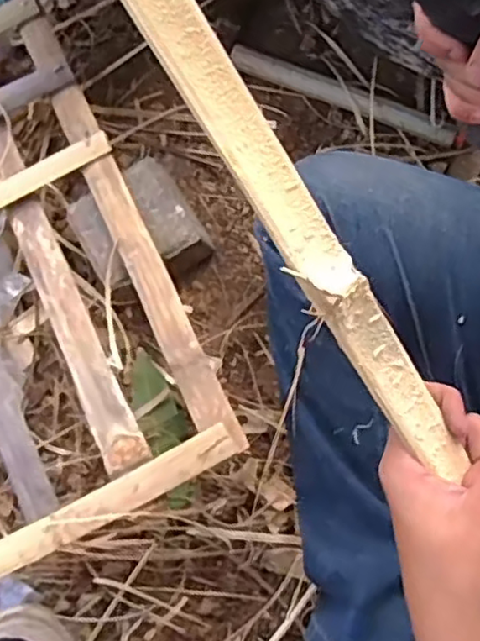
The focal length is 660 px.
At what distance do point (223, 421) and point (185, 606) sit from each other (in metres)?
0.21

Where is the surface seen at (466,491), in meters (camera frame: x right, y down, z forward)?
(0.114, 0.084, 0.322)

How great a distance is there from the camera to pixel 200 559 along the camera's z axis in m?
0.67

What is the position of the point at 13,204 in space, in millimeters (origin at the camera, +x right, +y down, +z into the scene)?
(-210, -115, 671)

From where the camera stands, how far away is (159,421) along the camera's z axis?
65.3 centimetres

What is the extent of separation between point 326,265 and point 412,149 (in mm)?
420

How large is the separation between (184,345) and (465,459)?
29.5cm

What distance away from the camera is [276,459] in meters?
0.65

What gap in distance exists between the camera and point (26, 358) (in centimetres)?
69.7

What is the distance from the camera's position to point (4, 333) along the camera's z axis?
687 millimetres

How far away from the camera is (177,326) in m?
0.58

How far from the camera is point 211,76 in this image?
0.28m

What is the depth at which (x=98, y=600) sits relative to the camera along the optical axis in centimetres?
67.1

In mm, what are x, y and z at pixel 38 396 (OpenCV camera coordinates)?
(-190, 69, 700)

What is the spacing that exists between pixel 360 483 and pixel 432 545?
0.23 m

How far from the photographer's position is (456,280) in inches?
19.15

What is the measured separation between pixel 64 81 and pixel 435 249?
0.42 metres

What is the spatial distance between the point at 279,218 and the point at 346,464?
1.029ft
